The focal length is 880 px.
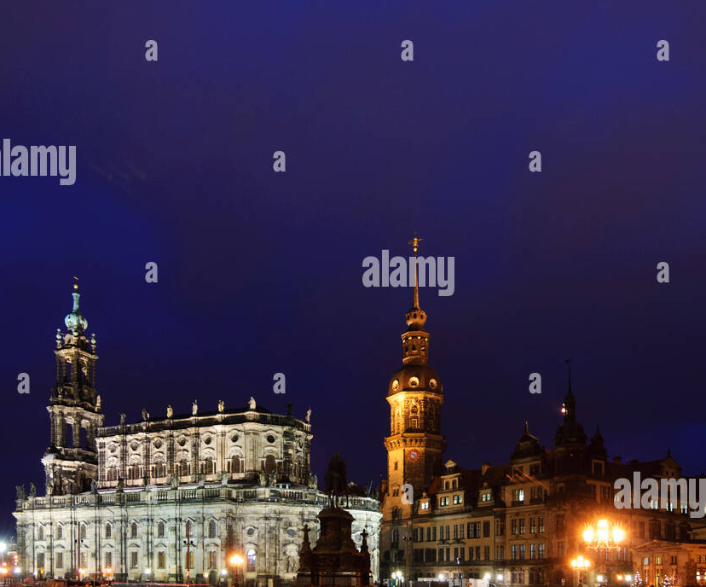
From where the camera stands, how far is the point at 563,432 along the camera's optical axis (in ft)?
258

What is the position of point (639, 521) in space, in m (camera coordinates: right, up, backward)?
(25.60, -20.45, -77.16)

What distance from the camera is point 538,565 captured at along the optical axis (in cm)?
7666

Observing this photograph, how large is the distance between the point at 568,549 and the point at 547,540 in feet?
8.38

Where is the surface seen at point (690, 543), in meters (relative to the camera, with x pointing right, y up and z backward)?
(26.02, -19.35, -66.26)

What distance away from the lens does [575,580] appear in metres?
71.9

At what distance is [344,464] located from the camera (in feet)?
183

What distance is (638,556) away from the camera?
72643 mm

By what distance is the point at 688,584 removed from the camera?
64738 millimetres

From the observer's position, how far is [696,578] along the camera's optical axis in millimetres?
65258

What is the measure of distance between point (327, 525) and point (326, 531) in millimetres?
485

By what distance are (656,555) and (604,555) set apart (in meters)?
4.94

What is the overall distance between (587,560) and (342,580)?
31.0 meters

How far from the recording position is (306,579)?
50.4 meters

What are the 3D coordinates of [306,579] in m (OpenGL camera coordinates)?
(-2.63, -16.39, -50.41)

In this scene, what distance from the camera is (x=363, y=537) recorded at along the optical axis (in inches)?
2393
